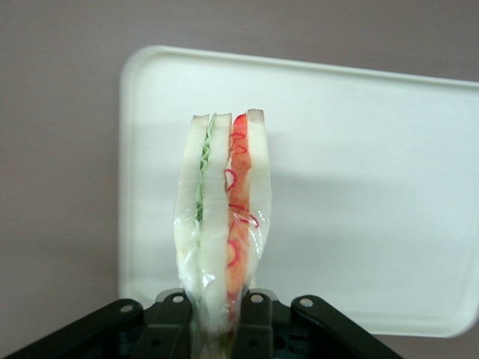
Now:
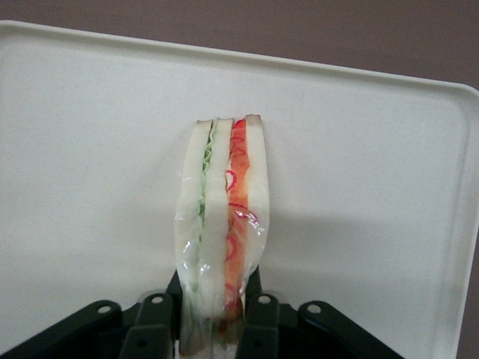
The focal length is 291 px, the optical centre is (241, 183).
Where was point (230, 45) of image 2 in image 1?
[325, 58]
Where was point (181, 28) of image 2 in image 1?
[287, 45]
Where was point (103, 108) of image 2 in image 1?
[226, 112]
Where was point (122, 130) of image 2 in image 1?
hidden
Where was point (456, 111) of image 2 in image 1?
out of view
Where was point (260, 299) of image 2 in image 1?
on the gripper
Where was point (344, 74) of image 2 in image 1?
[414, 80]
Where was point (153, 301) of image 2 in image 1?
on the gripper
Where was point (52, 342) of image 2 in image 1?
on the gripper
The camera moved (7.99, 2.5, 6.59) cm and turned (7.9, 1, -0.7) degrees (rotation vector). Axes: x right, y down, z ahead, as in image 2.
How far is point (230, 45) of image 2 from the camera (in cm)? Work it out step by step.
Same point in image 1: (325, 58)
Lens distortion: small
Corrected for the turn = (325, 58) rotated by (-7.9, -1, 0.7) degrees = (317, 105)
Shift in x = 317 - 230 = 87 px
Pixels from centre = 317 - 241 = 76 px
Depth = (focal length * move right - pixels from centre * move ahead) / shift = (291 * 7.99 - 76 * 6.59) / 87 = (2325.09 - 500.84) / 87 = 1824.25 / 87 = 21.0 cm
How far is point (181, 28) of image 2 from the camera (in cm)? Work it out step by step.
Same point in image 1: (287, 45)
Lens distortion: small
Corrected for the turn = (287, 45) rotated by (-7.9, -1, 0.7) degrees = (281, 92)
Shift in x = 281 - 181 = 100 px
Pixels from centre = 281 - 241 = 40 px
Depth = (focal length * move right - pixels from centre * move ahead) / shift = (291 * 7.99 - 40 * 6.59) / 100 = (2325.09 - 263.6) / 100 = 2061.49 / 100 = 20.6 cm
